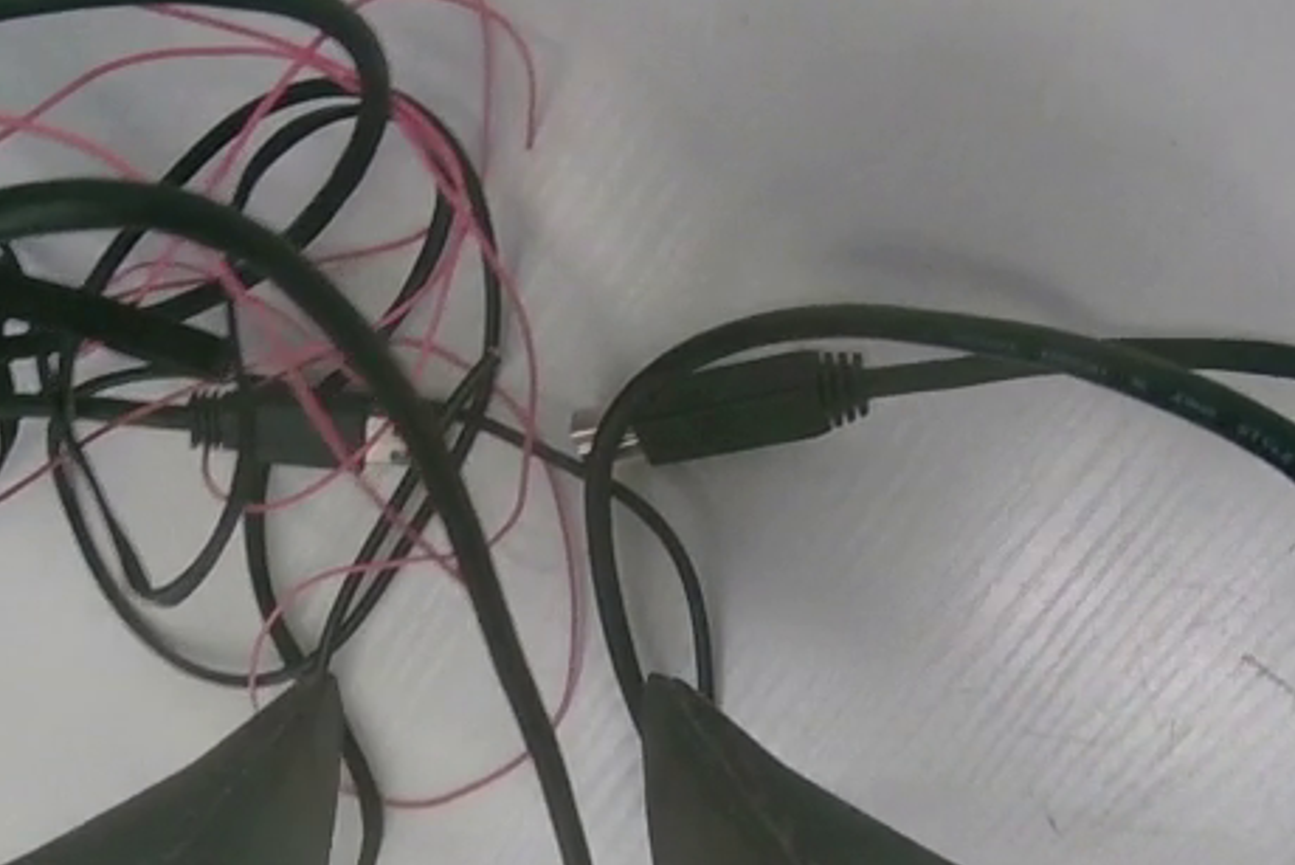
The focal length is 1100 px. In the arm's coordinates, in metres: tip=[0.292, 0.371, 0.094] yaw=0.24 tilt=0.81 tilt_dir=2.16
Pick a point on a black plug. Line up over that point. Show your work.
Black plug: at (772, 407)
Going straight down, the gripper lands at: (610, 635)
Error right in the image ≈ 0.030 m
Error up in the image ≈ 0.044 m
Image right, in the arm's axes = (cos(yaw), sin(yaw)) = (cos(0.24), sin(0.24)) = (0.971, 0.238)
Image up, in the arm's axes = (-sin(yaw), cos(yaw)) = (-0.238, 0.971)
Move = error right × image right + error up × image up = 0.030 × (0.971, 0.238) + 0.044 × (-0.238, 0.971) = (0.019, 0.050) m
Target = tip + move = (0.292, 0.371) + (0.019, 0.050) = (0.311, 0.421) m
Distance to move = √(0.019² + 0.050²) = 0.053 m
Already lined up (within 0.02 m)? 0.053 ≥ 0.02, so no
